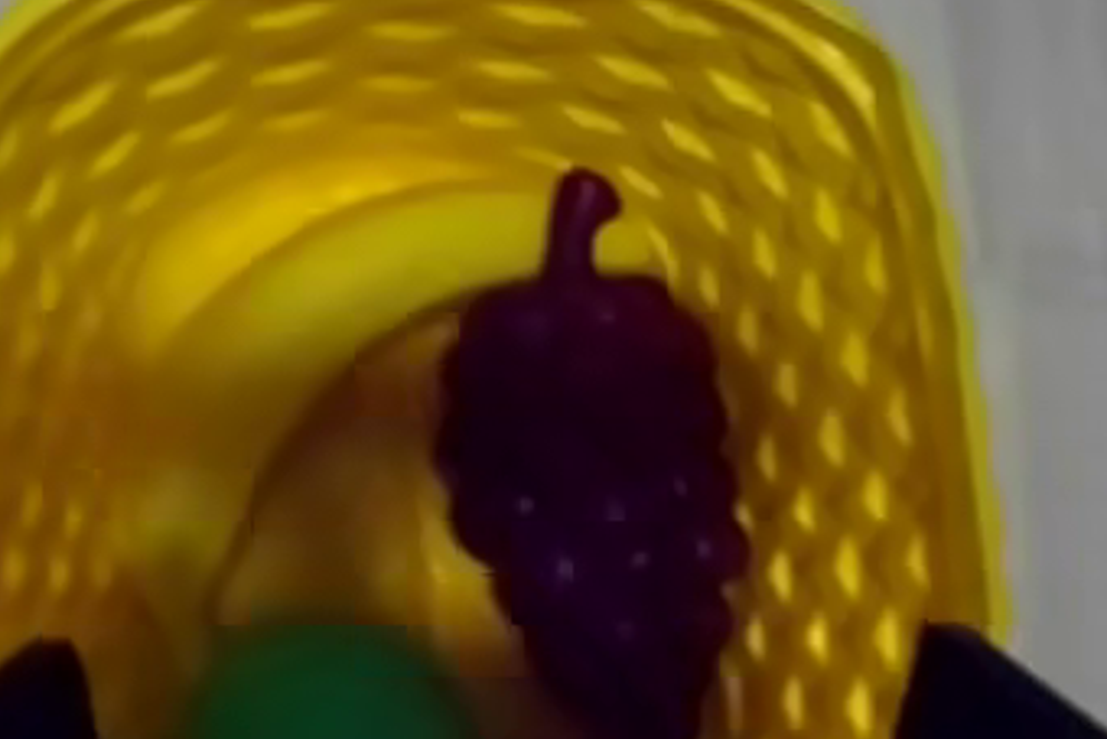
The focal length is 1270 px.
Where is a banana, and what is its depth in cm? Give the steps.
Location: (408, 252)
Edges: (131, 530), (462, 189)
Size in pixels = sqrt((462 - 131)**2 + (530 - 189)**2) = 475 px
Physical size ~ 10.0 cm
Depth = focal length * physical size / size in pixels = 1270 * 10.0 / 475 = 26.7 cm
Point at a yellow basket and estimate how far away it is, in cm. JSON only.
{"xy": [317, 53], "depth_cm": 23.0}
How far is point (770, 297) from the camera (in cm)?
25.4
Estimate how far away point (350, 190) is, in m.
0.264
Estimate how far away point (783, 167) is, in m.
0.242
